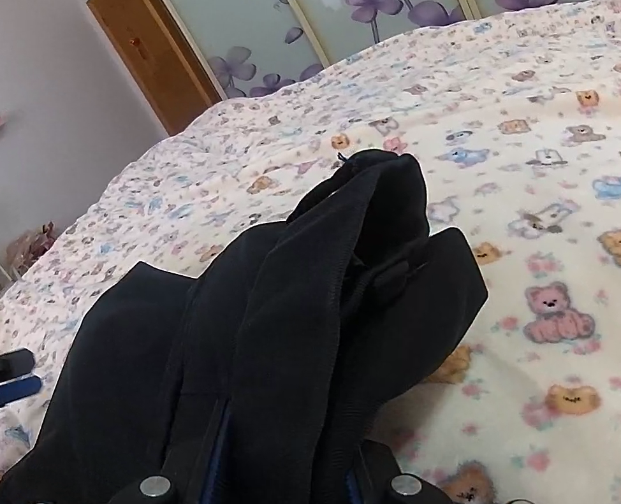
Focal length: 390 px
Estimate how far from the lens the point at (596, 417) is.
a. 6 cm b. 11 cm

b.

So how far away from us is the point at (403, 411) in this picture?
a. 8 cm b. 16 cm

b.

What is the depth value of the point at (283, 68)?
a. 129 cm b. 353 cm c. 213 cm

c.

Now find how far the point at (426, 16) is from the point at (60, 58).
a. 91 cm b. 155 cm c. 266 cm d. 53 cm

c.

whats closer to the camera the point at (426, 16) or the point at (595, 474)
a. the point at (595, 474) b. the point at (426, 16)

a.

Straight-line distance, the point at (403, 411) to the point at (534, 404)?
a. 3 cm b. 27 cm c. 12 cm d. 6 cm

d.

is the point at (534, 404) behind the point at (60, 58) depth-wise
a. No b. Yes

a.

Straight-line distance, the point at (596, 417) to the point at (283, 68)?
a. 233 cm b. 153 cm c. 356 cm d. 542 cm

a.

